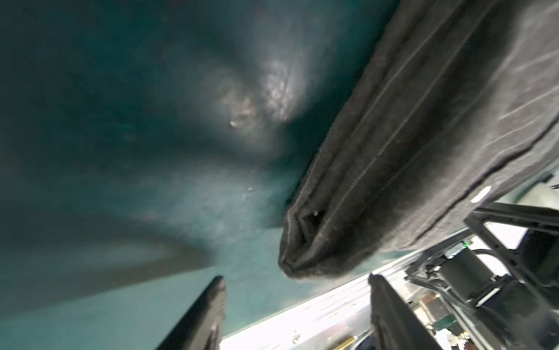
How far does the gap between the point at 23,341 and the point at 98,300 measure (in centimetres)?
2.1

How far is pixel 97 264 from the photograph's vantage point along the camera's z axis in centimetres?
7.4

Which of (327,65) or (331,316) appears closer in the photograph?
(327,65)

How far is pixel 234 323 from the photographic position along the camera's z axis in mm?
162

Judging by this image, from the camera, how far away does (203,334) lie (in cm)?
8.4

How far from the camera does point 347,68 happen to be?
0.205 ft

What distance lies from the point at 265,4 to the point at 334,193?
59 millimetres

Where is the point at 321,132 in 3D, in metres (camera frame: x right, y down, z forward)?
(0.014, -0.013, 0.076)

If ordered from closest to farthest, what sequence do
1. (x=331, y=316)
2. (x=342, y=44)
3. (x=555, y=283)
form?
(x=342, y=44) → (x=555, y=283) → (x=331, y=316)

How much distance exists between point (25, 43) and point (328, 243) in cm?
8.8

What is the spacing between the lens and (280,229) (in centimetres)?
10.7

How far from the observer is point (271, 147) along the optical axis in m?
0.071

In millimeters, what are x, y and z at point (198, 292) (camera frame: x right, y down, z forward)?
(-35, 47, 113)

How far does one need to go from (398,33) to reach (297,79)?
0.028 meters

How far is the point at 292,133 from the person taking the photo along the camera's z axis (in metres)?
0.071

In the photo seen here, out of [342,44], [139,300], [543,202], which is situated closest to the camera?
[342,44]

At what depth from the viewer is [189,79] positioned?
4.9 cm

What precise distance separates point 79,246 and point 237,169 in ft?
0.140

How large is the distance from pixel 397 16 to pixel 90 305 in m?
0.120

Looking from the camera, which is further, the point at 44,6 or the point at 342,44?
the point at 342,44

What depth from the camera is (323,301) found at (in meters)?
0.240

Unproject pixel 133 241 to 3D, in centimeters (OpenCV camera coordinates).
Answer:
(-4.1, 1.7, 7.4)
